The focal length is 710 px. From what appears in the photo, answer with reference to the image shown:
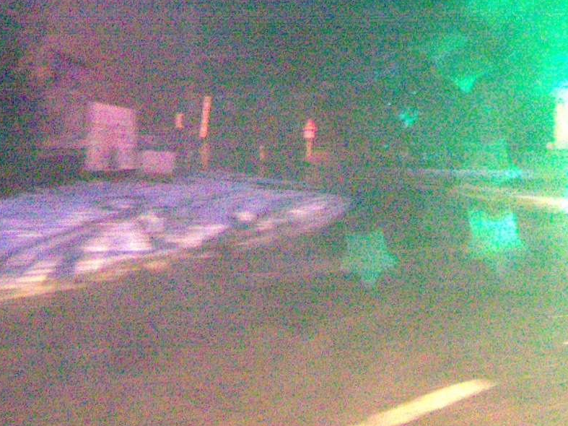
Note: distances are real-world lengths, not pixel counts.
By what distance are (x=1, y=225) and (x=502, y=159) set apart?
41.1 m

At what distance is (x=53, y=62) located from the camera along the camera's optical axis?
13059 millimetres

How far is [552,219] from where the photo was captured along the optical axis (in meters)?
14.0

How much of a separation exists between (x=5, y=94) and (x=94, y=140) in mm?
4158

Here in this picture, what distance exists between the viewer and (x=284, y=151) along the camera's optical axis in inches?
1961

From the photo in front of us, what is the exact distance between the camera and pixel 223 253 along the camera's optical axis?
871cm

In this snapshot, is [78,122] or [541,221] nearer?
[541,221]

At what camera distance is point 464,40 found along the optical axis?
52.8 m

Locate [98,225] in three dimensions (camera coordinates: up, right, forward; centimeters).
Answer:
(-18, -242, 915)

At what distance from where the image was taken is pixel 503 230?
39.2ft

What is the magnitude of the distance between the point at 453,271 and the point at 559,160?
2714cm

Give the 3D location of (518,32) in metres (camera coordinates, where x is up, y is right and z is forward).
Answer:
(11.97, 15.82, 51.09)

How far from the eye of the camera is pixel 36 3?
22530 mm

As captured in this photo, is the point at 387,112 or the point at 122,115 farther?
the point at 387,112

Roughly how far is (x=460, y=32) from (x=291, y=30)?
11782 millimetres

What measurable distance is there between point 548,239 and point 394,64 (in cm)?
4401

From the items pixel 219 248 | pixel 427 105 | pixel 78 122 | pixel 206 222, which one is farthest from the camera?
pixel 427 105

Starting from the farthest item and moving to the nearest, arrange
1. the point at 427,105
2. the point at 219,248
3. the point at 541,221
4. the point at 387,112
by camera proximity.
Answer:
the point at 387,112 > the point at 427,105 > the point at 541,221 > the point at 219,248

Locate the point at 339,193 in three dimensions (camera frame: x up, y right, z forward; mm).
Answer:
(503, 1378, 18629)

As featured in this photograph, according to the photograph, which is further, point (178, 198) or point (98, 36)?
point (98, 36)

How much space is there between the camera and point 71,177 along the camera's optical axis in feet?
48.7

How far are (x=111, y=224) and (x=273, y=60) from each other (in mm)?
42210

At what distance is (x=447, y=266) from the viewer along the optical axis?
8.63 meters
